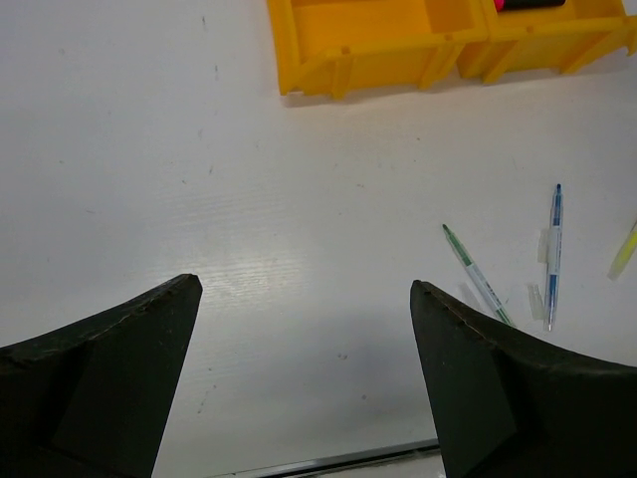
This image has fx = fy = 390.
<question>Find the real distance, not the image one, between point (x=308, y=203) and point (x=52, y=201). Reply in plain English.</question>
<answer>23.7 cm</answer>
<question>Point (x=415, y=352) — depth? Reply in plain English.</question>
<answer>It's 35.6 cm away.</answer>
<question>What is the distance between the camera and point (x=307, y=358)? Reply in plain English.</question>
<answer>It's roughly 35.0 cm from the lens.</answer>
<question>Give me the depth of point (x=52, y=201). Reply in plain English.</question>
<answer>About 35.9 cm.</answer>
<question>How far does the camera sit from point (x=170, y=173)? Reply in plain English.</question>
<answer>Roughly 37.0 cm from the viewpoint.</answer>
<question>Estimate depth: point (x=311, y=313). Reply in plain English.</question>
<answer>About 35.7 cm.</answer>
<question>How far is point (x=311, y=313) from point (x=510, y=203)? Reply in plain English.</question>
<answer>Best guess: 22.3 cm.</answer>
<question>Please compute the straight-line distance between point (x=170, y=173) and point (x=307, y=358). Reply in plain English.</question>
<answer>I get 21.4 cm.</answer>
